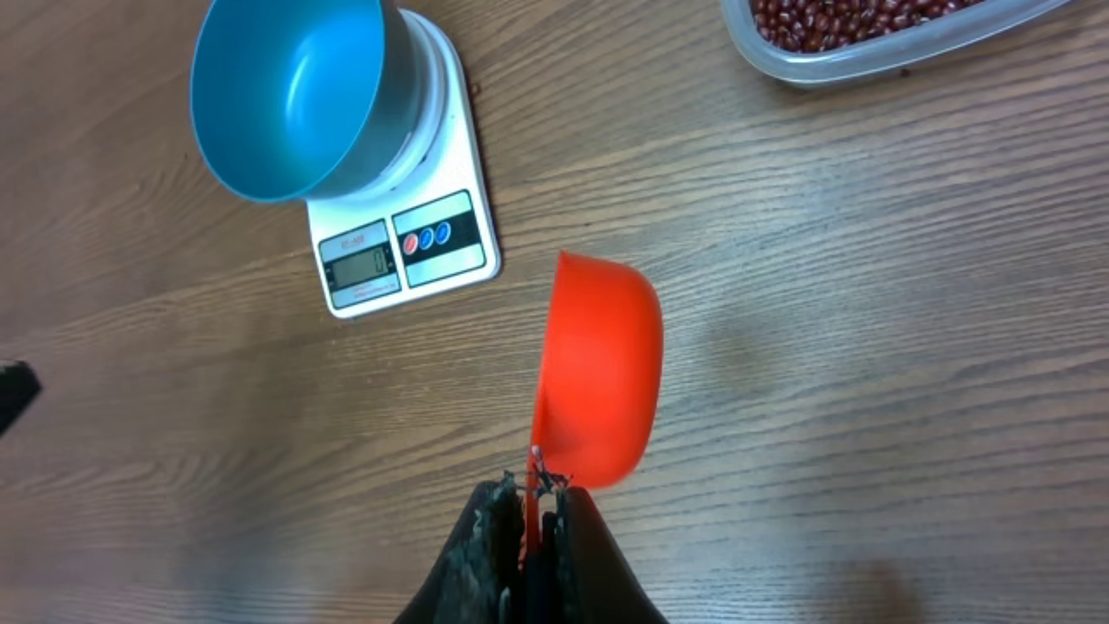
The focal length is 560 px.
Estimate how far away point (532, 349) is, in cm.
38.6
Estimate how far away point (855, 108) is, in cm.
31.2
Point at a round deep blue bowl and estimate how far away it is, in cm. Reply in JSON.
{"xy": [305, 85], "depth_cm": 42.1}
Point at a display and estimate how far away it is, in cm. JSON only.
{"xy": [359, 267], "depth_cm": 42.6}
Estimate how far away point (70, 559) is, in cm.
59.6
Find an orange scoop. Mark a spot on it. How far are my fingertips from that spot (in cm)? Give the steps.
Where the fingertips would meet: pixel (548, 516), depth ≈ 9.5 cm
Orange scoop: pixel (602, 349), depth ≈ 12.4 cm
Forward = object depth - fingertip depth = 12.4 - 9.5 = 2.9 cm
Right of the fingertips ≈ 1.2 cm
Down from the fingertips ≈ -2.6 cm
Distance = √(forward² + right² + down²) = √(2.9² + 1.2² + (-2.6)²) = 4.1 cm
